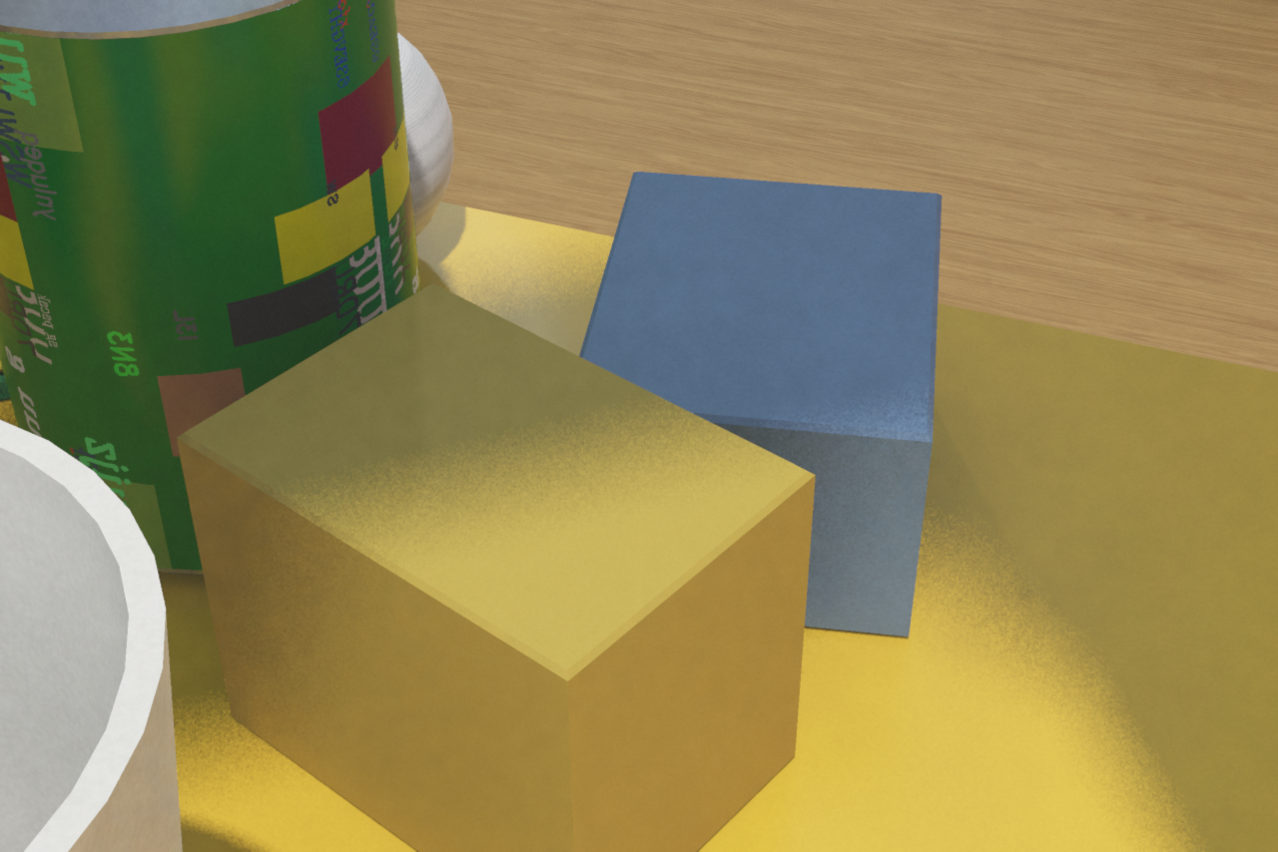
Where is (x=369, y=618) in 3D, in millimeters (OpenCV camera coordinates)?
(-36, 26, 253)

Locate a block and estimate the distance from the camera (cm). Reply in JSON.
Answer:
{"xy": [794, 353], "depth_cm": 30.5}

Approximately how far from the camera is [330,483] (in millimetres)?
256

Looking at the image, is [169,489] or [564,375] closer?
[564,375]

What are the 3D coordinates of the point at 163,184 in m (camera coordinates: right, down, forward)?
(-0.070, -0.036, 0.275)

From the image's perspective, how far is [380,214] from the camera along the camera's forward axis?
0.997 ft

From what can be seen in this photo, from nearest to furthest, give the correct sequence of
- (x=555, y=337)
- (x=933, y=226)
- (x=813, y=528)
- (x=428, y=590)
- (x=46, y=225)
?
(x=428, y=590), (x=46, y=225), (x=813, y=528), (x=933, y=226), (x=555, y=337)

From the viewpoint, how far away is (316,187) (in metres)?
0.287

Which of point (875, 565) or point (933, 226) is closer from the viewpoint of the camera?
point (875, 565)

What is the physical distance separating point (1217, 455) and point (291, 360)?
17.5 centimetres

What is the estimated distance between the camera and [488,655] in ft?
0.776

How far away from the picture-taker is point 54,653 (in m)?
0.184

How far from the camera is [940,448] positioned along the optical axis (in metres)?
0.355

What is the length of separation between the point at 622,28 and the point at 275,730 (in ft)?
6.671

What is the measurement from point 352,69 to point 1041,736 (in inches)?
5.92

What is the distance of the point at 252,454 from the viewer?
26.1 centimetres

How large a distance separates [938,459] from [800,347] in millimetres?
59

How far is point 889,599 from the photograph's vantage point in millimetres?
309
